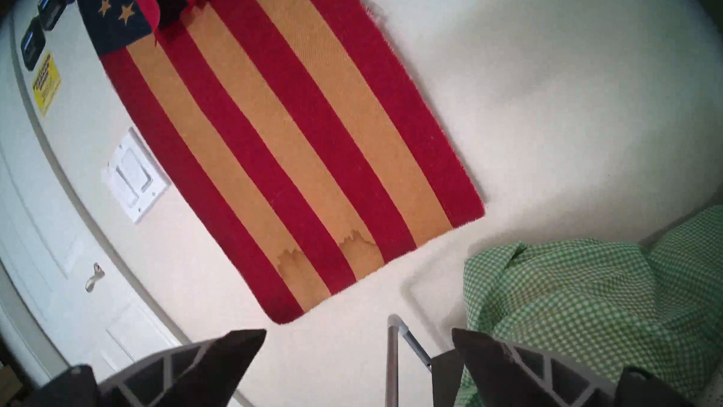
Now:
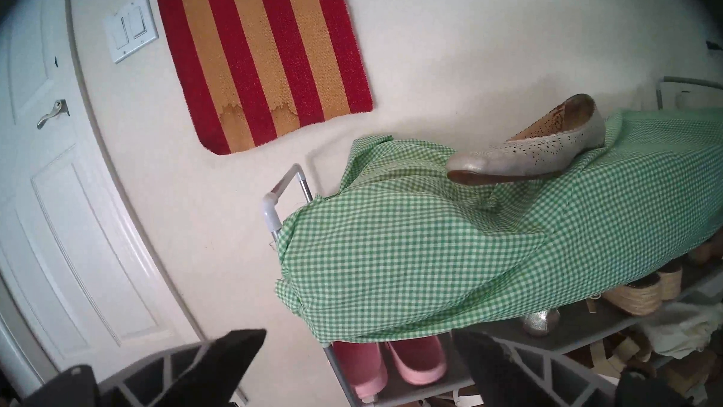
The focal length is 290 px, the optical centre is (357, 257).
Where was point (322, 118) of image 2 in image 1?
[412, 243]
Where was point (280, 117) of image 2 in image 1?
[354, 253]
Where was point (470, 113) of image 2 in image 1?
[628, 171]
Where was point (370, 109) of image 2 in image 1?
[480, 213]
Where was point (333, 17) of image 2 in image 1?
[389, 91]
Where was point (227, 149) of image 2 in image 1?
[299, 310]
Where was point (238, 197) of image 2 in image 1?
[326, 347]
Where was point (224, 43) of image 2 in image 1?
[252, 175]
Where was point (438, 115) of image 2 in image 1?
[585, 187]
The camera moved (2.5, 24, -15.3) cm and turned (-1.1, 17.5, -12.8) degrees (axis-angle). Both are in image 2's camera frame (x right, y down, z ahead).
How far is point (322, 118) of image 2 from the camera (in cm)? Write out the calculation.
Same point in image 1: (412, 243)
Lens distortion: small
With the camera's turn undone = (412, 243) rotated by (1.1, -17.5, 12.8) degrees = (326, 240)
Parallax in y = 240 − 118 = 122 px
Pixels from centre = 240 − 257 = -17 px
Depth = (focal length × move down − pixels from centre × move ahead) / parallax = (290 × 24 − (-17) × (-15.3)) / 122 = (6960 − 260.1) / 122 = 6699.9 / 122 = 54.9 cm
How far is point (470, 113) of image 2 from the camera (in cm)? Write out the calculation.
Same point in image 1: (628, 171)
Lens distortion: too large to triangulate
Depth ≈ 55.4 cm
